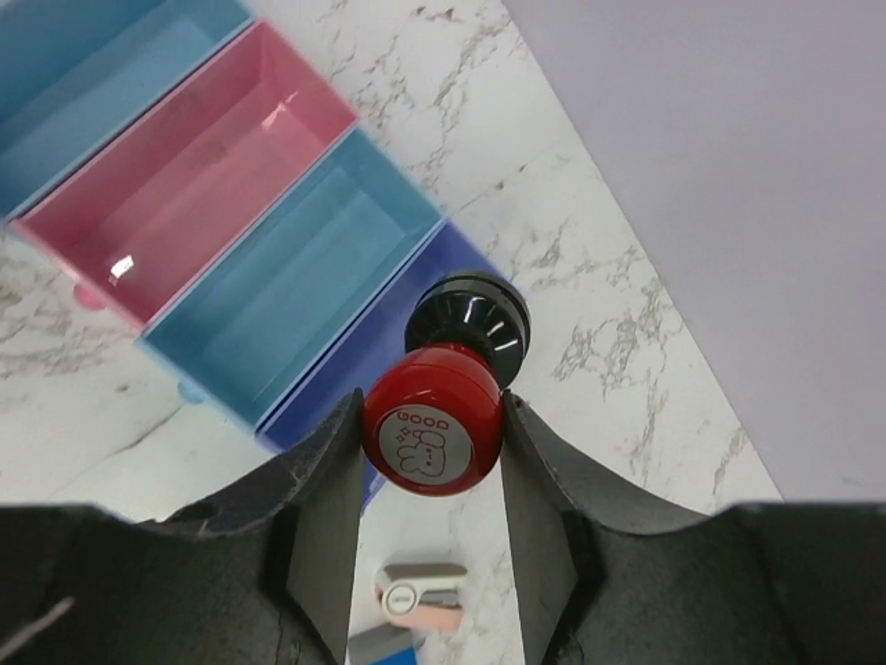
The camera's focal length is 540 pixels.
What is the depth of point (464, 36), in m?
0.413
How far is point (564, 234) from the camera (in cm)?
44.1
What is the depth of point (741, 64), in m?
0.314
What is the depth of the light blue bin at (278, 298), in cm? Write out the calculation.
Actual span ≈ 8.6 cm
Edges: (248, 232), (344, 328)
Span in pixels = √((344 − 248)² + (328 − 232)²) = 136 px
Depth = focal length × actual span ÷ span in pixels = 540 × 8.6 ÷ 136 = 34.1 cm
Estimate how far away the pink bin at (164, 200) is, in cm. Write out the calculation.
Actual span ≈ 9.0 cm
Edges: (138, 121), (243, 230)
Span in pixels = √((243 − 138)² + (230 − 121)²) = 151 px
Depth = focal length × actual span ÷ span in pixels = 540 × 9.0 ÷ 151 = 32.2 cm
